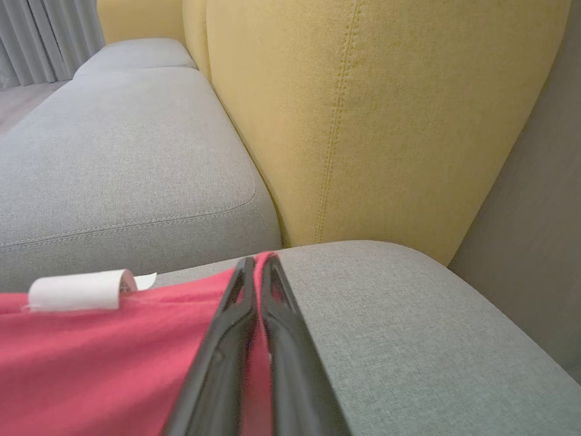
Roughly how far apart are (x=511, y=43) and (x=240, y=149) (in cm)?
41.5

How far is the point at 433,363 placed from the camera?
213 millimetres

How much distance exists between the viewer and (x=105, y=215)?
38.6cm

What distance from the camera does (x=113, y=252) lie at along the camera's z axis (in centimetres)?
38.2

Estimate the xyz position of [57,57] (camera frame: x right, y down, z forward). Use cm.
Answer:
(-212.0, -147.8, 256.3)

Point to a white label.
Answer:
[76, 291]

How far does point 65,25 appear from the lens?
247.5cm

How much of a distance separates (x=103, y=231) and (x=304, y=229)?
284 mm

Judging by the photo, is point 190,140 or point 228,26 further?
point 228,26

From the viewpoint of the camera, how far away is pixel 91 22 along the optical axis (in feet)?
8.349

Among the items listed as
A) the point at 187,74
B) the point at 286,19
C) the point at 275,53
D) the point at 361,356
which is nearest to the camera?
the point at 361,356

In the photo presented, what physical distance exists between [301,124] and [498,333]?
29.7 cm

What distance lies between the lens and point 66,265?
0.365m

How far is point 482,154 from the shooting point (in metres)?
0.420

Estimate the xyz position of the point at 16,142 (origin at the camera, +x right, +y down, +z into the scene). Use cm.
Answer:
(-53.6, -15.1, 53.0)

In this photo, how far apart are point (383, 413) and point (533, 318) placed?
43.9cm

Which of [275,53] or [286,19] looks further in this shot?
[275,53]

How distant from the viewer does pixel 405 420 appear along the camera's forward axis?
0.578 ft
